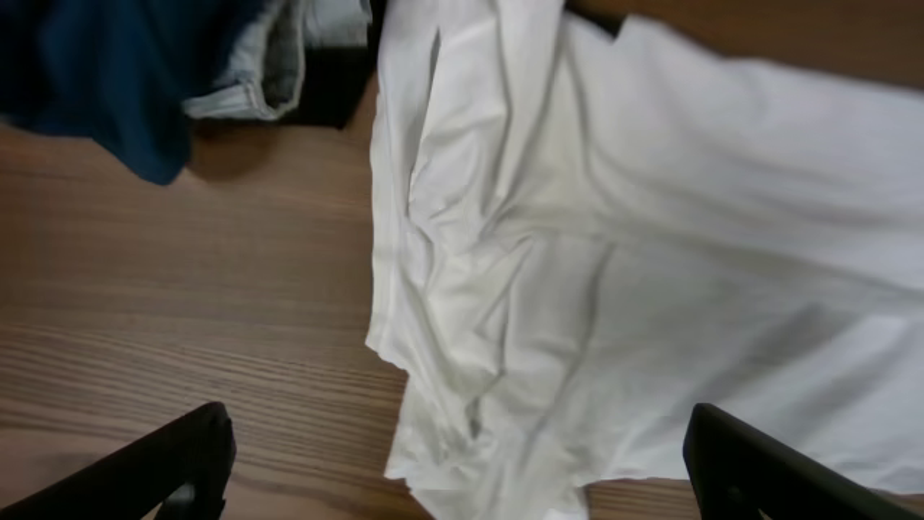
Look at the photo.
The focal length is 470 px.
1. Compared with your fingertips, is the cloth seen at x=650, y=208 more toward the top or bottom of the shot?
Top
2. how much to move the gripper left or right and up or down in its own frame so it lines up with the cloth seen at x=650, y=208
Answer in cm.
right 13.6, down 4.2
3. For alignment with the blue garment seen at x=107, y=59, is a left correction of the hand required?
Yes
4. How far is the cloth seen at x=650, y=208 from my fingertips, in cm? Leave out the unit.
28.7
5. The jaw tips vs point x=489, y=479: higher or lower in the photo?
Higher
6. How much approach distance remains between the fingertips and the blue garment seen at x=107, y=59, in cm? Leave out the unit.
16.1
